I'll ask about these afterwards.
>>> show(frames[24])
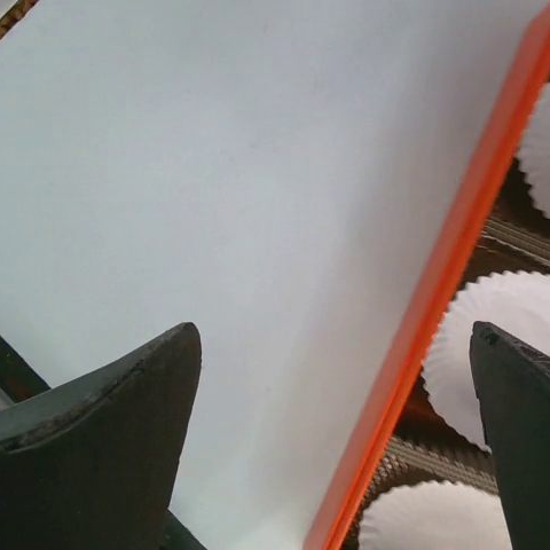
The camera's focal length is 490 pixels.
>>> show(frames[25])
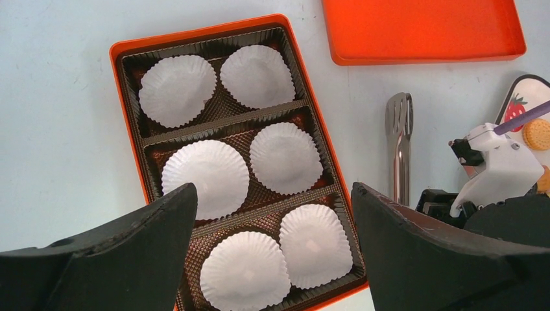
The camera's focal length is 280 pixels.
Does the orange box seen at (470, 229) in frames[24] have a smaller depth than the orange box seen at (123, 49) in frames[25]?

Yes

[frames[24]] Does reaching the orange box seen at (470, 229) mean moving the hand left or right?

right

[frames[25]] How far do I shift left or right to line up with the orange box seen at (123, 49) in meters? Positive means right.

-0.161

